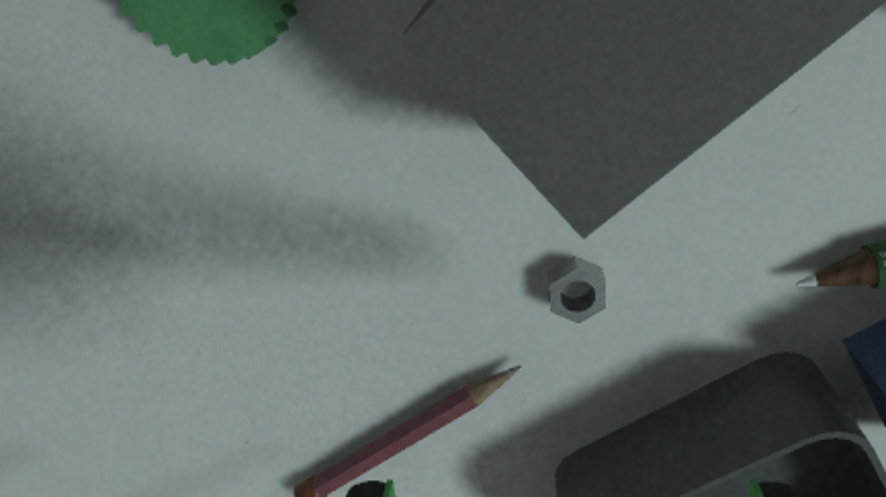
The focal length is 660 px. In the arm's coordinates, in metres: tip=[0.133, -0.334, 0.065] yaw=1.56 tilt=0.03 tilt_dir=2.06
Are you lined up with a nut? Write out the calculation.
Nut: at (576, 303)
Going straight down, the gripper lands at: (545, 283)
Error right in the picture: about 0.009 m
Error up in the picture: about -0.005 m
Picture right, in the arm's axes = (cos(yaw), sin(yaw)) = (cos(1.56), sin(1.56)) = (0.011, 1.000)
Picture up, in the arm's axes = (-sin(yaw), cos(yaw)) = (-1.000, 0.011)
Move = error right * picture right + error up * picture up = 0.009 * (0.011, 1.000) + (-0.005) * (-1.000, 0.011) = (0.005, 0.009) m
Target = tip + move = (0.133, -0.334) + (0.005, 0.009) = (0.138, -0.325) m
Length of the move = sqrt(0.005^2 + 0.009^2) = 0.010 m
Lined up (within 0.02 m)? 0.010 < 0.02, so yes
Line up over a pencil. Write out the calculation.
Pencil: at (400, 438)
Going straight down, the gripper lands at: (545, 283)
Error right in the picture: about -0.046 m
Error up in the picture: about -0.054 m
Picture right, in the arm's axes = (cos(yaw), sin(yaw)) = (cos(1.56), sin(1.56)) = (0.011, 1.000)
Picture up, in the arm's axes = (-sin(yaw), cos(yaw)) = (-1.000, 0.011)
Move = error right * picture right + error up * picture up = -0.046 * (0.011, 1.000) + (-0.054) * (-1.000, 0.011) = (0.053, -0.047) m
Target = tip + move = (0.133, -0.334) + (0.053, -0.047) = (0.186, -0.381) m
Length of the move = sqrt(0.053^2 + (-0.047)^2) = 0.071 m
Lined up already (within 0.02 m)? 0.071 >= 0.02, so no
